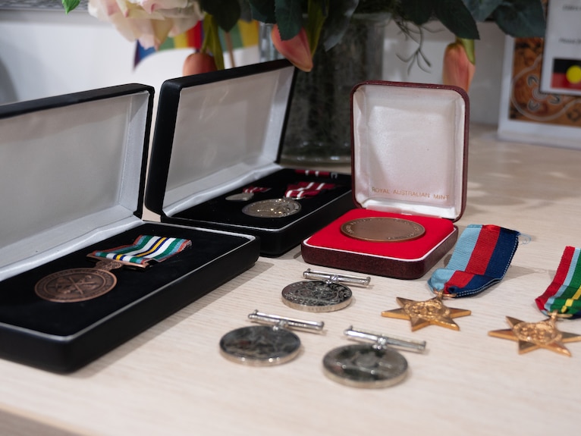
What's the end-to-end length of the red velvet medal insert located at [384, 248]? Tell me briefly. Somewhere around 7.7cm.
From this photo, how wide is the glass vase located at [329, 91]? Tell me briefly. Approximately 6.8cm.
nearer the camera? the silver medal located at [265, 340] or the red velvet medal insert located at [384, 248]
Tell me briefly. The silver medal is the nearer one.
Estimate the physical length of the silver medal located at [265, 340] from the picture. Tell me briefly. 4.7cm.
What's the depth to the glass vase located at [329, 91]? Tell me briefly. Roughly 76.3cm.
